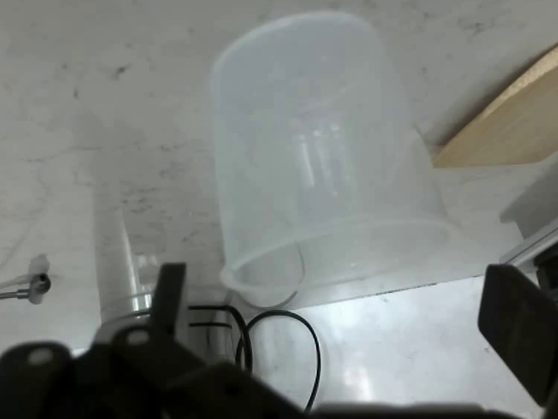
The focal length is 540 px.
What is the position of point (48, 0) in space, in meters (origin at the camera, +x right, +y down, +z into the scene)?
(-0.055, -0.050, 0.126)

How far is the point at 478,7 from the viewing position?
0.17m

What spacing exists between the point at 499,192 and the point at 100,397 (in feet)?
0.99

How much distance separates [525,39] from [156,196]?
15.8 cm

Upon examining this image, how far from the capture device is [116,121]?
18.2cm

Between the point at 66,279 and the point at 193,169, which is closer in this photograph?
the point at 193,169

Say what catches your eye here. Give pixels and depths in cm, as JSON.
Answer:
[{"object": "translucent plastic cup", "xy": [323, 133], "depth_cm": 13.6}]

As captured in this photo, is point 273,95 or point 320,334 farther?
point 320,334

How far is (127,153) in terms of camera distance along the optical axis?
0.20 m

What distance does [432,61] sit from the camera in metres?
0.19

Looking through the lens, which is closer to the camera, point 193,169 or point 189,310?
point 193,169

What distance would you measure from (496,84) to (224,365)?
163 mm

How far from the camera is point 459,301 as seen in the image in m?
0.65

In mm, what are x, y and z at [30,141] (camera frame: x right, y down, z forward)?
(-86, -24, 183)

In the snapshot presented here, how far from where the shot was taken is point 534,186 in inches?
13.83

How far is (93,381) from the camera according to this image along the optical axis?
0.350ft

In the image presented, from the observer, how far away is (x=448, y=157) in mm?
252

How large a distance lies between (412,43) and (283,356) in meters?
0.51
